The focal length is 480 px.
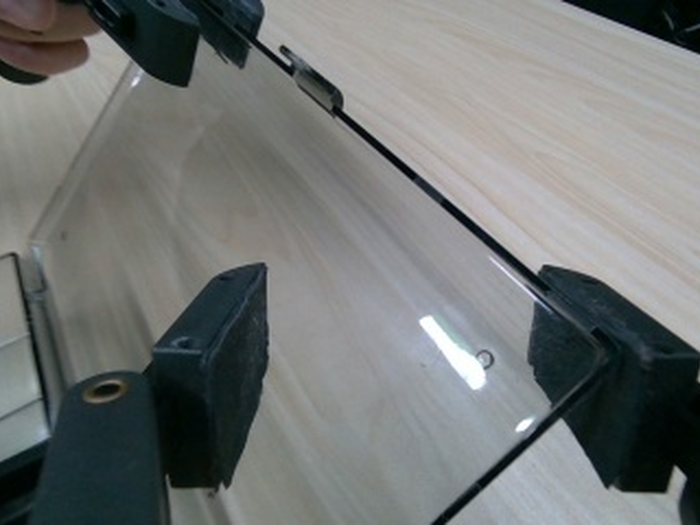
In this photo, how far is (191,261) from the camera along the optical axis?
24.7 cm

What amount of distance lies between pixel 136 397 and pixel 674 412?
7.5 cm

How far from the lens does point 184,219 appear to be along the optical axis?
10.53 inches

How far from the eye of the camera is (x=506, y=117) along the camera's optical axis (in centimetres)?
31.2

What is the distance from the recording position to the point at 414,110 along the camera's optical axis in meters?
0.324

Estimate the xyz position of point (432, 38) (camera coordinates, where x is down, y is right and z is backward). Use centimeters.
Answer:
(-18.5, 6.8, -39.0)

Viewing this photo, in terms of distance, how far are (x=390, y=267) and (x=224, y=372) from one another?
17.0cm

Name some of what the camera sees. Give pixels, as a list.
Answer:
- small metal latch (313, 82)

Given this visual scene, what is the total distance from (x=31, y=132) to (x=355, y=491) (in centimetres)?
33.1

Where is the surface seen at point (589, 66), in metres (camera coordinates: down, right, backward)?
(-0.145, 0.177, -0.348)

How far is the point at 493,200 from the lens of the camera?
0.262 m

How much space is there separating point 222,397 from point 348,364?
13.7 cm

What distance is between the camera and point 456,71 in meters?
0.354

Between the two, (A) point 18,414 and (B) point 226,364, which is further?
(A) point 18,414

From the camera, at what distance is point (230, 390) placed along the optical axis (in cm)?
7.3

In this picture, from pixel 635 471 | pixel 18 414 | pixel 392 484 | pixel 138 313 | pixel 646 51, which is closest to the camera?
pixel 635 471

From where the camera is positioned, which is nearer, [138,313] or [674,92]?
[138,313]

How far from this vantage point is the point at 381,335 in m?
0.211
